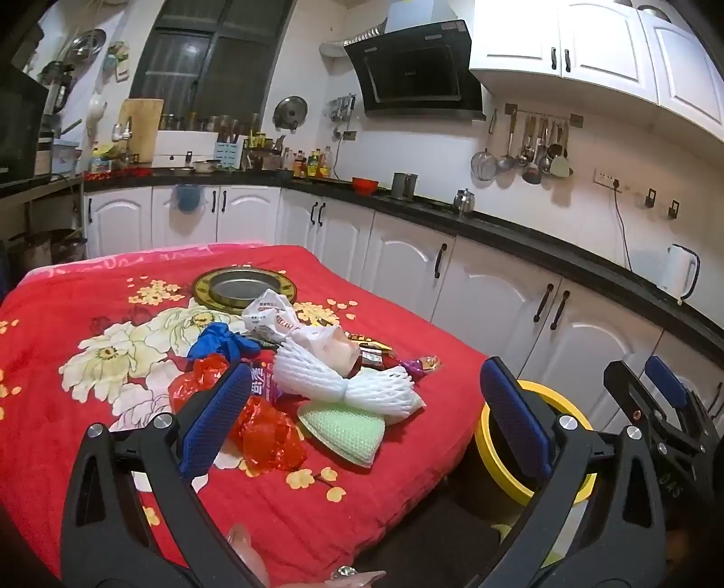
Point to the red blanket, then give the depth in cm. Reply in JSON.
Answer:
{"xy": [371, 488], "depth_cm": 19.8}

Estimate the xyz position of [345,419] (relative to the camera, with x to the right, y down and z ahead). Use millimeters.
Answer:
(-15, 120, 233)

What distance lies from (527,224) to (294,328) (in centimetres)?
129.9

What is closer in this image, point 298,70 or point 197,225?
point 197,225

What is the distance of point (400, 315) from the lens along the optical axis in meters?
0.52

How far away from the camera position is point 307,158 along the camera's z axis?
7.245 feet

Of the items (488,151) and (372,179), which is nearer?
(488,151)

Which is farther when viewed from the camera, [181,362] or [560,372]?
[560,372]

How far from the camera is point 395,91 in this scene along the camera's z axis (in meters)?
1.44

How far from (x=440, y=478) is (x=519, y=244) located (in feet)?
2.35

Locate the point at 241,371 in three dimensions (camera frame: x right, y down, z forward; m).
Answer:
(-0.047, 0.033, 0.099)

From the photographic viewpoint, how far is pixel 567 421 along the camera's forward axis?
6.0 centimetres

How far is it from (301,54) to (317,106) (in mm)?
557

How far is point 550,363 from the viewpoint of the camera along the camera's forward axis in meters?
0.71

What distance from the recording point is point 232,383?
3.57 inches

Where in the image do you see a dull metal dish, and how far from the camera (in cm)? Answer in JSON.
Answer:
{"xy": [244, 287], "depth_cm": 49.9}

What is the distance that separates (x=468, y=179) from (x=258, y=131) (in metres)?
1.63

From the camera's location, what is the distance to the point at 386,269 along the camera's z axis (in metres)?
1.16

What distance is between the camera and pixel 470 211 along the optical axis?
1.30m
